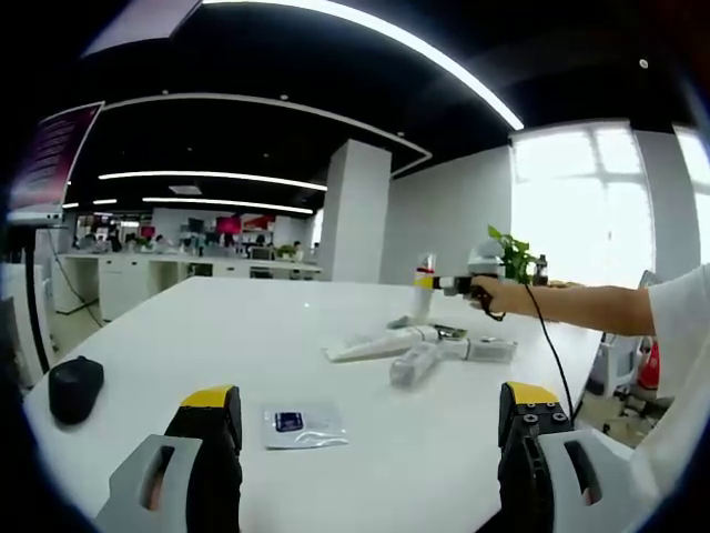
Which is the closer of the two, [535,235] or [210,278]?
[210,278]

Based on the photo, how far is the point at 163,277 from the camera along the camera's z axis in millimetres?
2072

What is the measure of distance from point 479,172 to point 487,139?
505 millimetres

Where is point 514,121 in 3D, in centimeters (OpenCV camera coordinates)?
(154.8, -164.1, 164.6)

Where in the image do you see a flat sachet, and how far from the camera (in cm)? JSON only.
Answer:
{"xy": [303, 424], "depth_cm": 15.7}

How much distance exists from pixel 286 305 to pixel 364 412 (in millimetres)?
427

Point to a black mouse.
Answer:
(75, 390)

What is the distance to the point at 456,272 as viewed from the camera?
291.9cm

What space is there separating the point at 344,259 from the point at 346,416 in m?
2.850

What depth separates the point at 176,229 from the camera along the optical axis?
414.7 cm

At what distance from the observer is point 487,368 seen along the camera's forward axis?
0.294 metres

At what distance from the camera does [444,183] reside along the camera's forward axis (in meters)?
3.187

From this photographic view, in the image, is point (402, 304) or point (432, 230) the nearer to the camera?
point (402, 304)

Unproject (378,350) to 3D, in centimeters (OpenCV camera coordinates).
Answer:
(2.0, 10.0, 32.3)

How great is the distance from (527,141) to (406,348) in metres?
2.947

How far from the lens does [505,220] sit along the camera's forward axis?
7.438 ft

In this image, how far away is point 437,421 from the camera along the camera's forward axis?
17.7 centimetres

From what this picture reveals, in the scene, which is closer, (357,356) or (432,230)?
(357,356)

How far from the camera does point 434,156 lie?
127.60 inches

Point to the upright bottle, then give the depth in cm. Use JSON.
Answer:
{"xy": [426, 274], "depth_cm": 53.5}
